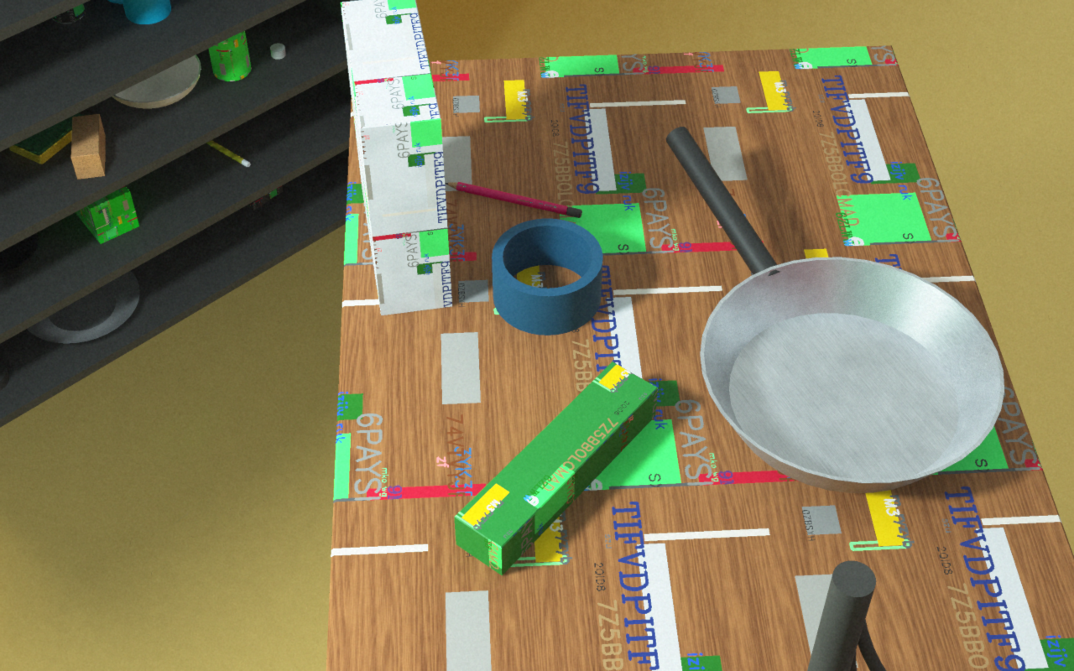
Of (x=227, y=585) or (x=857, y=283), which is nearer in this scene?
(x=857, y=283)

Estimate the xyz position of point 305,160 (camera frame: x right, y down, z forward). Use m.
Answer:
(-0.394, -0.298, 2.547)

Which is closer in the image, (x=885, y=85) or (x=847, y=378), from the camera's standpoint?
(x=847, y=378)

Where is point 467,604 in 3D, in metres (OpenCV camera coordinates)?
(-0.051, 0.197, 1.093)

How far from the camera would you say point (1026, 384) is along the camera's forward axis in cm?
244.5

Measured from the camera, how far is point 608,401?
3.858ft

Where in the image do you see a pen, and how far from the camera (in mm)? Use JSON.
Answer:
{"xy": [516, 199], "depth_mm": 1379}

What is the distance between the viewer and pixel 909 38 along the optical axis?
308.0 centimetres

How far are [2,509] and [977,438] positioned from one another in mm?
1623

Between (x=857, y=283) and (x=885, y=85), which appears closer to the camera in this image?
(x=857, y=283)

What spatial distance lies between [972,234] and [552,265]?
1.561 m

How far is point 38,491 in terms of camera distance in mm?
2298

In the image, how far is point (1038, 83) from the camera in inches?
117.27

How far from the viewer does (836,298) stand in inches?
50.46

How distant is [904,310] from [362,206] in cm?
49.7

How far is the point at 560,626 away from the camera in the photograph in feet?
3.546

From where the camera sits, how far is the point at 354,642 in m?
1.071

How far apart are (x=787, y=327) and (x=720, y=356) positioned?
8.2 centimetres
